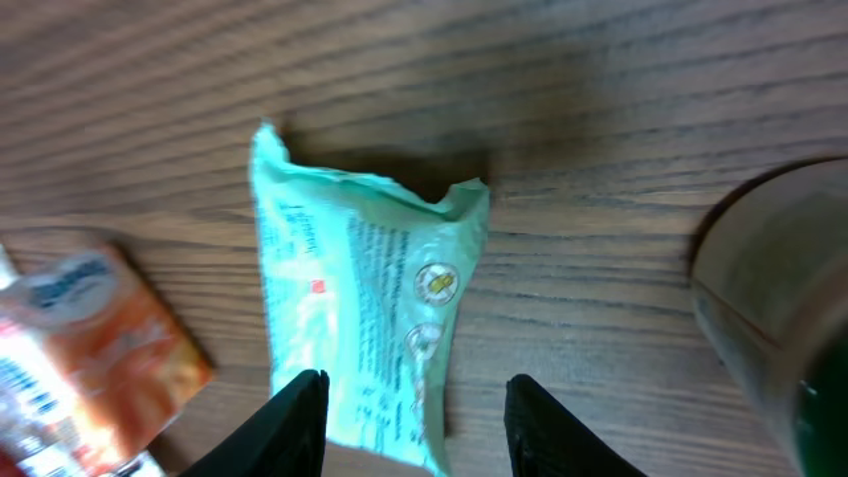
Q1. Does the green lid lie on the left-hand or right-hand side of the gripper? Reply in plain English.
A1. Right.

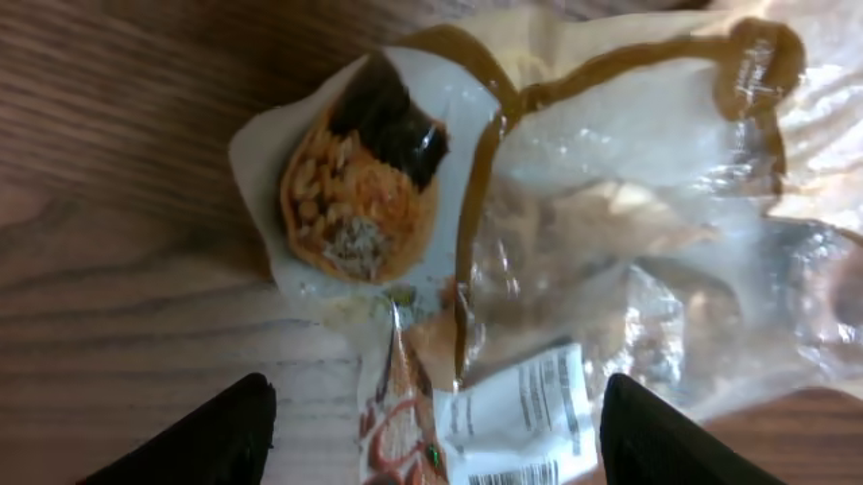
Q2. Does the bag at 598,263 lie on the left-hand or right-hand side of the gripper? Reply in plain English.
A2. Right.

